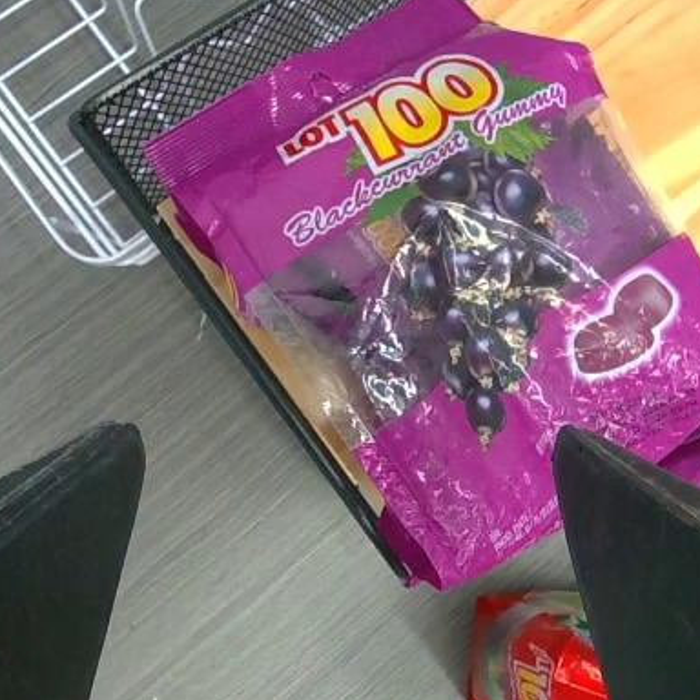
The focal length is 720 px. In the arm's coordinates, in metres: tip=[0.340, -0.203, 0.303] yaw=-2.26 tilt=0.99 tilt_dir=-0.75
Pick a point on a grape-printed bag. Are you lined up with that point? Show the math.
Grape-printed bag: pixel (420, 203)
Going straight down, the gripper lands at: (333, 434)
Gap right in the picture ≈ 0.022 m
Gap up in the picture ≈ 0.061 m
Picture right, in the arm's axes = (cos(yaw), sin(yaw)) = (cos(-2.26), sin(-2.26)) = (-0.636, -0.772)
Picture up, in the arm's axes = (-sin(yaw), cos(yaw)) = (0.772, -0.636)
Move = gap right × picture right + gap up × picture up = 0.022 × (-0.636, -0.772) + 0.061 × (0.772, -0.636) = (0.033, -0.056) m
Goal = tip + move = (0.340, -0.203) + (0.033, -0.056) = (0.373, -0.259) m
Distance to move = √(0.033² + (-0.056)²) = 0.065 m
Lined up (within 0.02 m)? 0.065 ≥ 0.02, so no
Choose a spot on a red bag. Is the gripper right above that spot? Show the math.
Red bag: pixel (536, 682)
Going straight down, the gripper lands at: (333, 434)
Gap right in the picture ≈ 0.099 m
Gap up in the picture ≈ -0.111 m
Picture right, in the arm's axes = (cos(yaw), sin(yaw)) = (cos(-2.26), sin(-2.26)) = (-0.636, -0.772)
Picture up, in the arm's axes = (-sin(yaw), cos(yaw)) = (0.772, -0.636)
Move = gap right × picture right + gap up × picture up = 0.099 × (-0.636, -0.772) + (-0.111) × (0.772, -0.636) = (-0.149, -0.006) m
Goal = tip + move = (0.340, -0.203) + (-0.149, -0.006) = (0.191, -0.209) m
Distance to move = √((-0.149)² + (-0.006)²) = 0.149 m
Lined up (within 0.02 m)? 0.149 ≥ 0.02, so no
